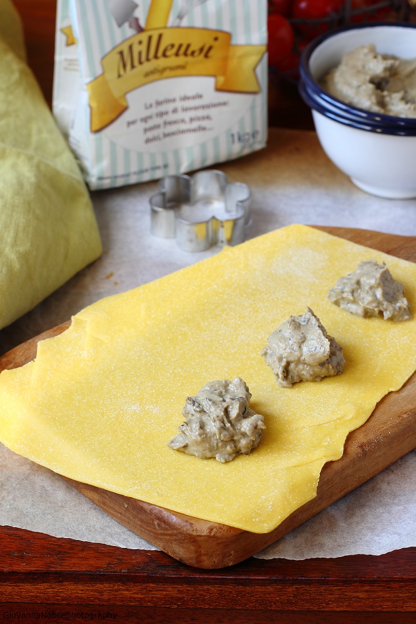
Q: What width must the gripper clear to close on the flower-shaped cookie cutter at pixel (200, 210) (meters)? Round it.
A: 0.06 m
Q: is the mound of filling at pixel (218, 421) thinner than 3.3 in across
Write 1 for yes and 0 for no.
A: 1
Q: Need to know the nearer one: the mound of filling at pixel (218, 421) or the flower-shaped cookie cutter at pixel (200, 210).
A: the mound of filling
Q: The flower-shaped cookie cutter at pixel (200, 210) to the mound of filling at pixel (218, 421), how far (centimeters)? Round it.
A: 20 cm
